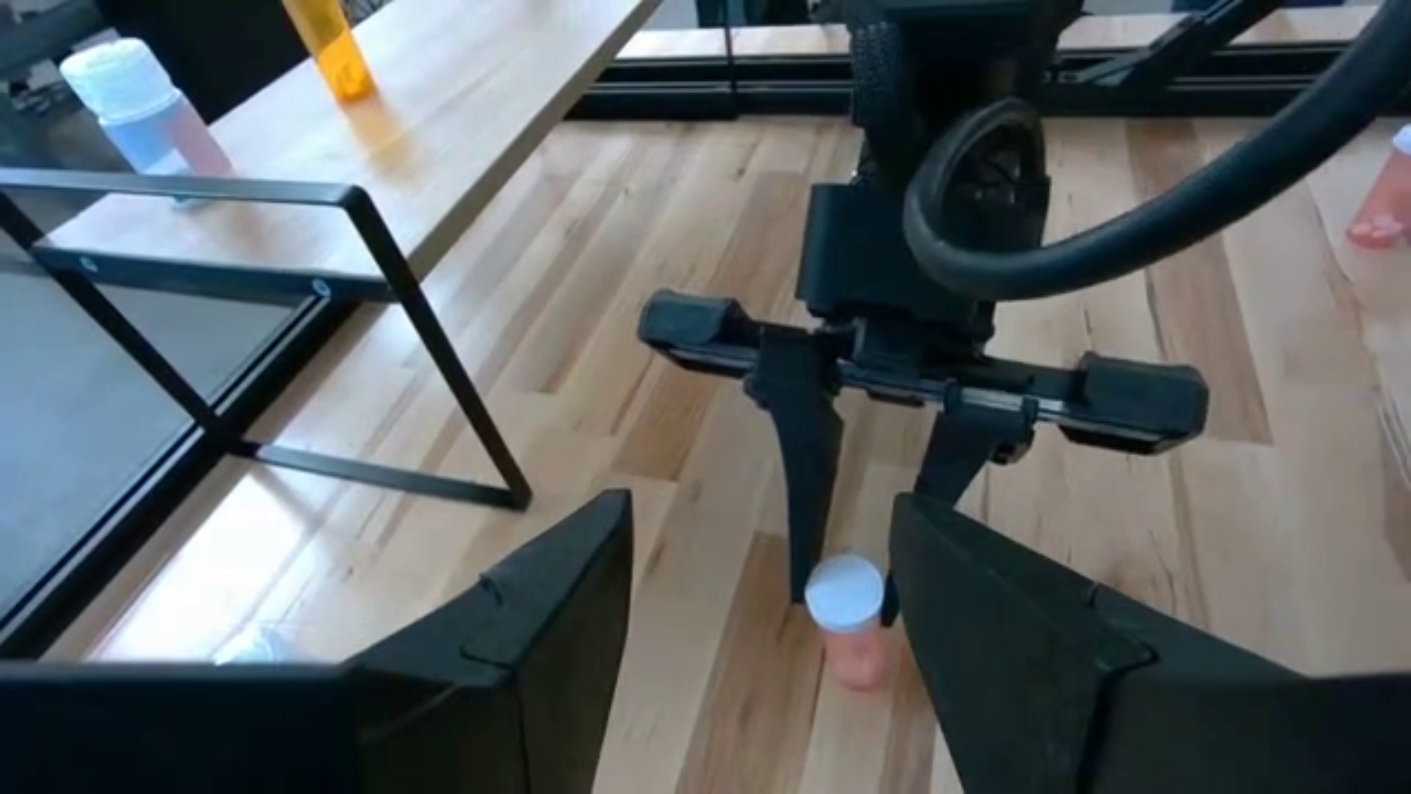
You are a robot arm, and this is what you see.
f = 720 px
(1) Determine the physical width of the pink bottle located at [845, 583]. I need it in cm. Just the number.
Solution: 2.0
(2) From this vantage point, how far off is the pink bottle located at [845, 583] in cm? Just the number.
Solution: 24.0
